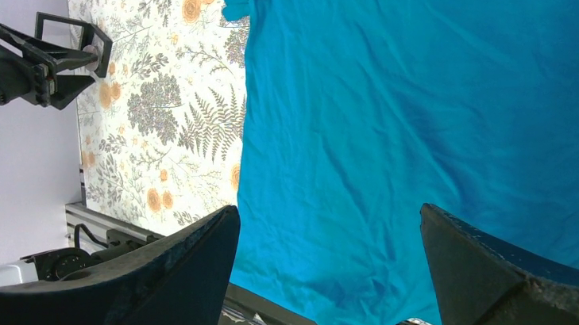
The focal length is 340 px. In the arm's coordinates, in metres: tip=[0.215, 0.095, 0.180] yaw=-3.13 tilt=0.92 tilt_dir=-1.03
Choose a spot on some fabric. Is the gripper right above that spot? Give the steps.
Fabric: at (457, 90)
Where the gripper would land: (443, 167)
Offset right in the picture ~ 0.009 m
Offset up in the picture ~ 0.064 m
Picture right, in the arm's axes = (cos(yaw), sin(yaw)) = (cos(-3.13), sin(-3.13)) = (-1.000, -0.012)
Picture up, in the arm's axes = (-sin(yaw), cos(yaw)) = (0.012, -1.000)
Move = offset right * picture right + offset up * picture up = 0.009 * (-1.000, -0.012) + 0.064 * (0.012, -1.000) = (-0.008, -0.064) m
New position = tip + move = (0.215, 0.095) + (-0.008, -0.064) = (0.207, 0.031) m
Distance to move = sqrt((-0.008)**2 + (-0.064)**2) = 0.064 m
Lined up (within 0.02 m)? 0.064 >= 0.02, so no
